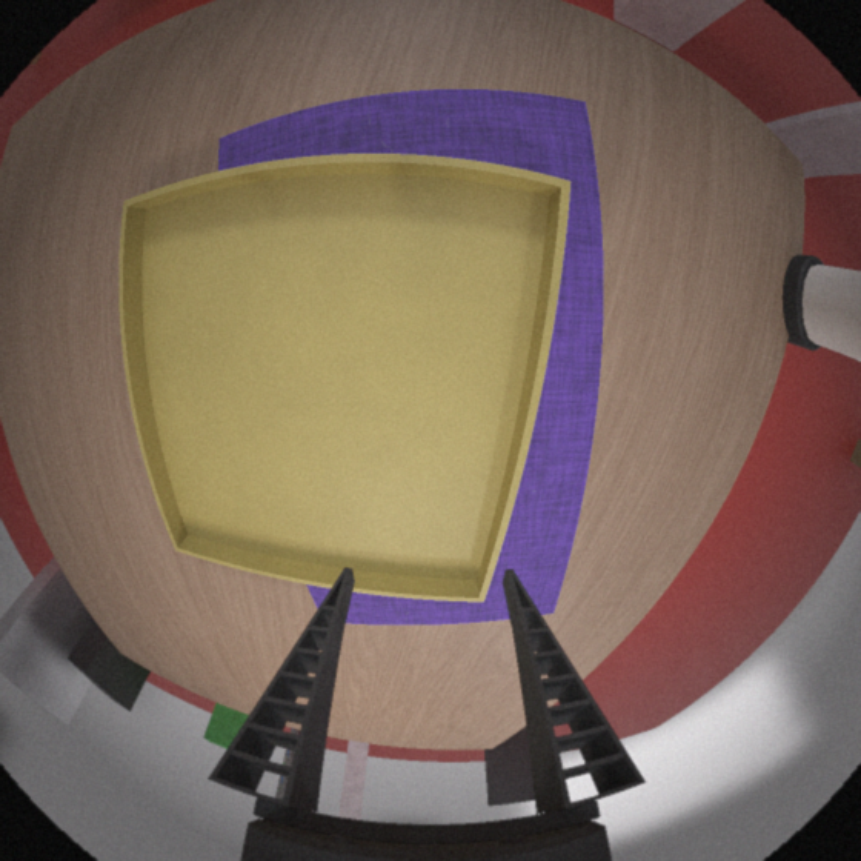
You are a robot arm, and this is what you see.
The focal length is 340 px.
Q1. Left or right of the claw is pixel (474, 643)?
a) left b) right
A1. b) right

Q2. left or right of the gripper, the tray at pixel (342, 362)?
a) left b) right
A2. a) left

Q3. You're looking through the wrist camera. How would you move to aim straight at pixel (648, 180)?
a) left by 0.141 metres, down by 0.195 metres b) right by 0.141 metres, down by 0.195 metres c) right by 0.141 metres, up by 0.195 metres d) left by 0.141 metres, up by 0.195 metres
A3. c) right by 0.141 metres, up by 0.195 metres

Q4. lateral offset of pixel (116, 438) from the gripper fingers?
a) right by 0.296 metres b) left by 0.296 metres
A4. b) left by 0.296 metres

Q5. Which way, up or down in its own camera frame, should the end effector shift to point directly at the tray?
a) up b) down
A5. a) up

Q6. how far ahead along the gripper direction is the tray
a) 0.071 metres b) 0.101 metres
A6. b) 0.101 metres

